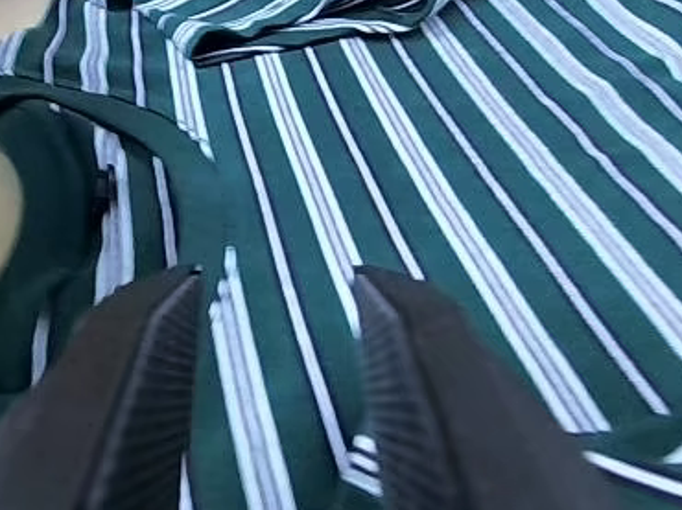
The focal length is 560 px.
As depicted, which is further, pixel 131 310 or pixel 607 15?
pixel 607 15

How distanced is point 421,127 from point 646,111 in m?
0.075

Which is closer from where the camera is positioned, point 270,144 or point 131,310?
point 131,310

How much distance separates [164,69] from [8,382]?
13.2 centimetres

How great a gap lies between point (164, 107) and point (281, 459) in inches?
5.22

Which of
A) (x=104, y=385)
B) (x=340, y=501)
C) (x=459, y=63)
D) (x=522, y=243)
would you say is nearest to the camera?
(x=104, y=385)

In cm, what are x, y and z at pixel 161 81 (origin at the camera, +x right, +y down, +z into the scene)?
(-6.9, -6.7, 20.8)

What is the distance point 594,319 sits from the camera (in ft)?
0.488

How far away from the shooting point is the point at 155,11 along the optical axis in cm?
23.1

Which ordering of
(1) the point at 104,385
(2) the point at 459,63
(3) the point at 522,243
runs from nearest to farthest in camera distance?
(1) the point at 104,385 → (3) the point at 522,243 → (2) the point at 459,63

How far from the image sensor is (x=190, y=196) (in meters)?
0.171

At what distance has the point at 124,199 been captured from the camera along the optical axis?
0.170m

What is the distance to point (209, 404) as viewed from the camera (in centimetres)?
13.4

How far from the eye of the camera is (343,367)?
142 millimetres

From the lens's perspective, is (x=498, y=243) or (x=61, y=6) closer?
(x=498, y=243)

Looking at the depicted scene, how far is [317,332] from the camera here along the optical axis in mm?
147

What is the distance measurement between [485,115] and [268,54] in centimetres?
8.9

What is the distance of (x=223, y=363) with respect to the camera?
14.0 cm

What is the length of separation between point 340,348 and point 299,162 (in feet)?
0.225

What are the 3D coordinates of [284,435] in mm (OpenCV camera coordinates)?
(-13, 42, 131)

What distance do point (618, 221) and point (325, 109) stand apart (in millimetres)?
100

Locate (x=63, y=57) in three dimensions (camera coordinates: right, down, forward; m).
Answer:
(-0.111, -0.079, 0.211)

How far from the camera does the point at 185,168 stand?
0.582 ft
